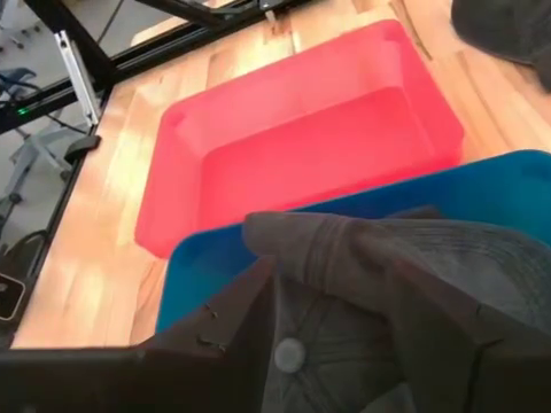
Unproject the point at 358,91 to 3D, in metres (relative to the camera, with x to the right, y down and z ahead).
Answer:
(0.090, -0.124, 0.394)

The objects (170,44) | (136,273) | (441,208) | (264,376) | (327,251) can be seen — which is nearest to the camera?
(264,376)

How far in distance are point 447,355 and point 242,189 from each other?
328 millimetres

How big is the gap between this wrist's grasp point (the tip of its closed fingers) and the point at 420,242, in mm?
124

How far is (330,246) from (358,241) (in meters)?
0.015

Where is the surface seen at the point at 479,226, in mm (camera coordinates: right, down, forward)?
(124, 12, 218)

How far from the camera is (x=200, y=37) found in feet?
2.060

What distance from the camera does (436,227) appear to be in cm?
21.9

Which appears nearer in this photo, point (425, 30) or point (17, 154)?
point (425, 30)

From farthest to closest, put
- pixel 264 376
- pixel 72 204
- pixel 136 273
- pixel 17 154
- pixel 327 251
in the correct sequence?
pixel 17 154
pixel 72 204
pixel 136 273
pixel 327 251
pixel 264 376

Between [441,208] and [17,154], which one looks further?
[17,154]

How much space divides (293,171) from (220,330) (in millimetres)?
317

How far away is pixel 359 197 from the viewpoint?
0.793 ft

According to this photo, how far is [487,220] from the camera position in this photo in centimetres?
22.7

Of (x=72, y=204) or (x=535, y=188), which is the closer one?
(x=535, y=188)

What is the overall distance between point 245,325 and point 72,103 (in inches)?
30.23

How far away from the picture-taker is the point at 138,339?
33.1cm

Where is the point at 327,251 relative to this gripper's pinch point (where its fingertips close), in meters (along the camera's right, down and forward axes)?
(0.010, 0.004, 0.082)

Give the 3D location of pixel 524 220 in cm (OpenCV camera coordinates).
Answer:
(15.0, 0.9, 21.4)

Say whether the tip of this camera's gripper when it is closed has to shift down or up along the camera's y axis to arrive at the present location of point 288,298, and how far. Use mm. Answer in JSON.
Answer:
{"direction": "down", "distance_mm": 32}

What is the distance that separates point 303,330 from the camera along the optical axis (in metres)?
0.199

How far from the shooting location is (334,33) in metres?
0.496

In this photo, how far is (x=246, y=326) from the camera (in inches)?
2.65

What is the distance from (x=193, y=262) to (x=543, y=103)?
12.48 inches

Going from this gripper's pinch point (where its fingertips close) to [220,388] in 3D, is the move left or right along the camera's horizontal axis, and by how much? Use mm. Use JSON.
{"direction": "left", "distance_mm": 25}

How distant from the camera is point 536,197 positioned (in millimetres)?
208

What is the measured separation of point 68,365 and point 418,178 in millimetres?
225
